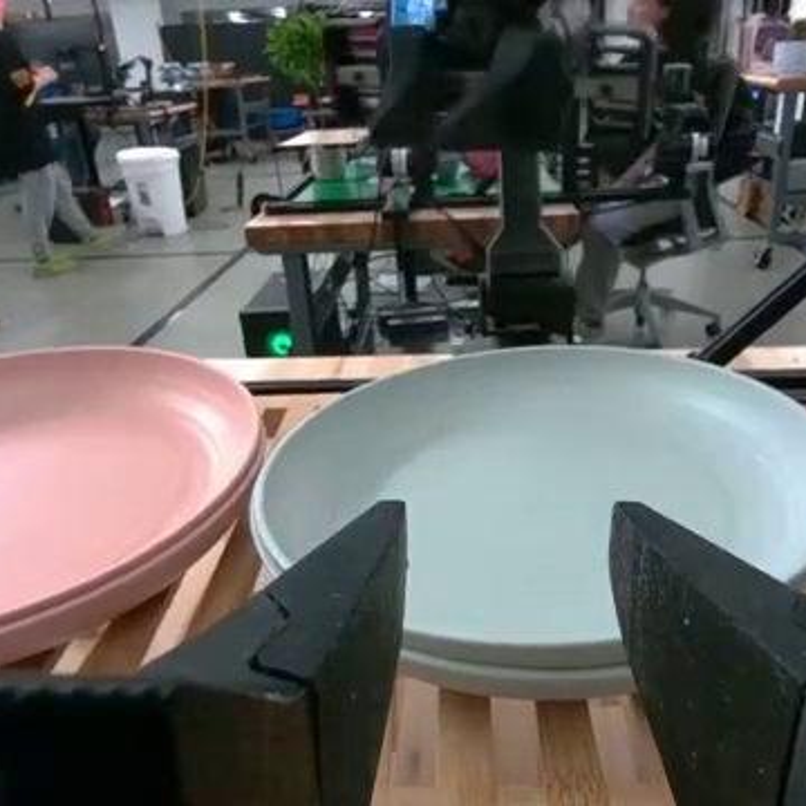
> Tell me the along-axis distance from the gripper's tips to the mint plate @ 520,663. Measure in cm.
Approximately 4.4 centimeters
> What left/right and up/down correction puts the mint plate @ 520,663 dead ahead of the jaws (cm)?
Right by 0.6 centimeters / down by 5.9 centimeters
